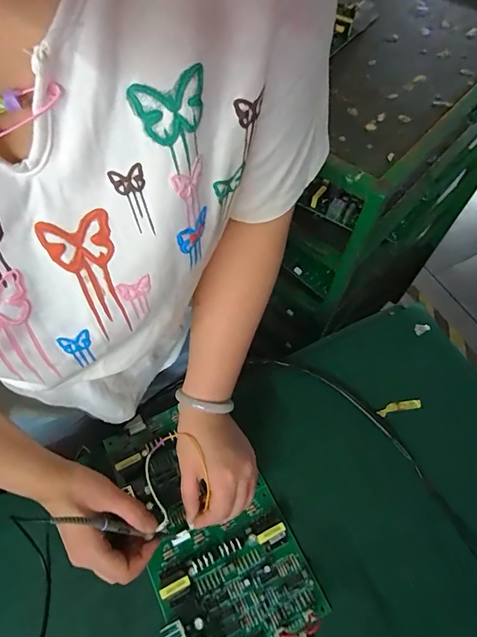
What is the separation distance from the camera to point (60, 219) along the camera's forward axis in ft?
0.741

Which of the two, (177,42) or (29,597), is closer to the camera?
(177,42)

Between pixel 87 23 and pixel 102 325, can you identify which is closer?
pixel 87 23

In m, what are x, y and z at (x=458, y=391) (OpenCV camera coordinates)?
(0.277, 0.092, 0.549)

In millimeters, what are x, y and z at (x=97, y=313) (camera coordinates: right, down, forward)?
(-90, -3, 263)

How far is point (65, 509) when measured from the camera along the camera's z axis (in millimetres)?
368

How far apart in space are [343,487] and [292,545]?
8.9 cm

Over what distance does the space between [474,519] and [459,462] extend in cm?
6.0

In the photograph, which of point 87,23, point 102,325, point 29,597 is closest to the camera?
point 87,23

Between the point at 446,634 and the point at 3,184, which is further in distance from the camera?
the point at 446,634

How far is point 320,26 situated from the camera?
243 millimetres

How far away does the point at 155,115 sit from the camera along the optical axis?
0.202 metres

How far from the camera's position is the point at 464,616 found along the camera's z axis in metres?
0.427

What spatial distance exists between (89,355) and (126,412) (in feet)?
0.649

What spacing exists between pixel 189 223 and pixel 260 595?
380 millimetres

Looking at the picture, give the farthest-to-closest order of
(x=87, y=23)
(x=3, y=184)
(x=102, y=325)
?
(x=102, y=325)
(x=3, y=184)
(x=87, y=23)

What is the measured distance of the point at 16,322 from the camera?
24.4cm

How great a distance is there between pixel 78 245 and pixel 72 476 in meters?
0.253

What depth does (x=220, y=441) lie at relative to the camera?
1.325ft

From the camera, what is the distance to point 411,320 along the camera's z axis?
603 mm

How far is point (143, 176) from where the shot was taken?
0.722 ft

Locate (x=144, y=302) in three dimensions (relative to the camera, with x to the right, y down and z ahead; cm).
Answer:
(-6.2, -1.0, 27.3)

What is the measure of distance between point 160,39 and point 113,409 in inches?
14.31
